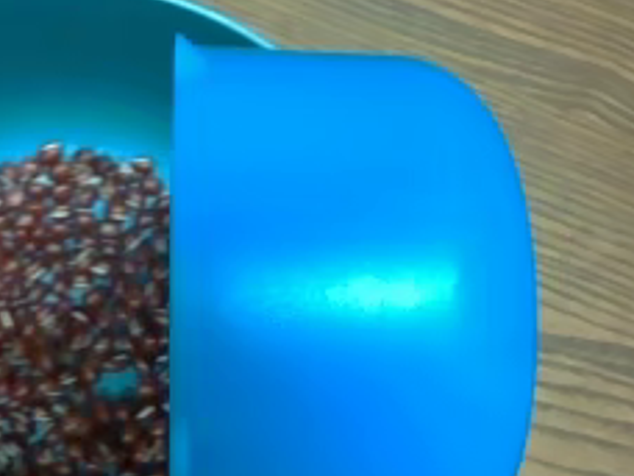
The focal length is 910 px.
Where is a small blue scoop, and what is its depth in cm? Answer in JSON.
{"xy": [354, 263], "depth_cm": 9.4}
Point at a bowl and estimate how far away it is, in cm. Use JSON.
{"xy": [26, 62], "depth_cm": 23.9}
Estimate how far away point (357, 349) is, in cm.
9.3
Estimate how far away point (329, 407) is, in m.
0.093
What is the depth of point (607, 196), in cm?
34.2
